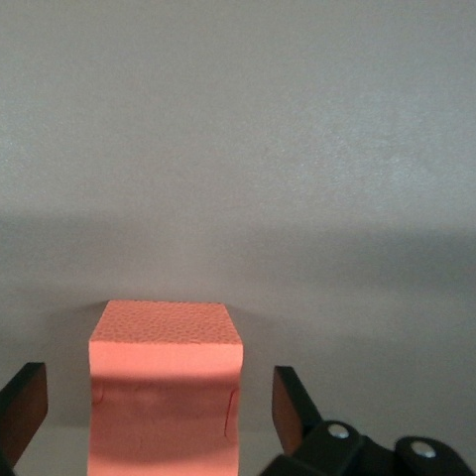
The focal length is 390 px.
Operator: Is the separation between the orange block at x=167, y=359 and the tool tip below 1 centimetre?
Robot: no
